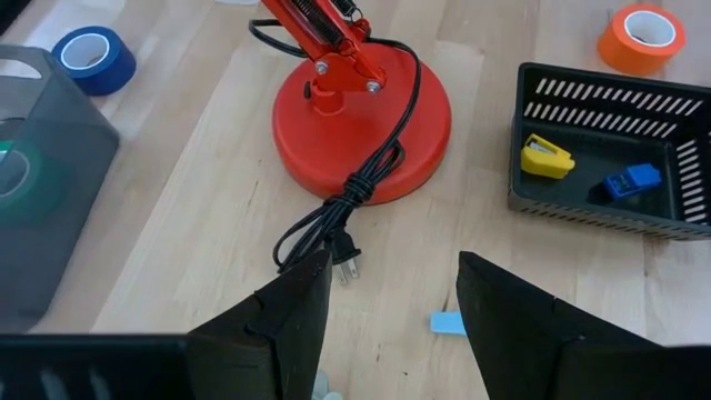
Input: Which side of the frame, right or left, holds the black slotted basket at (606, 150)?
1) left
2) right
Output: 2
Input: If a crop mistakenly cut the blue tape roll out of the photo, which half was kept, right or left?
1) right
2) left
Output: 1
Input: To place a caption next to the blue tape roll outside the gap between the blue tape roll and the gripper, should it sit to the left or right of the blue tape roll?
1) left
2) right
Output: 1
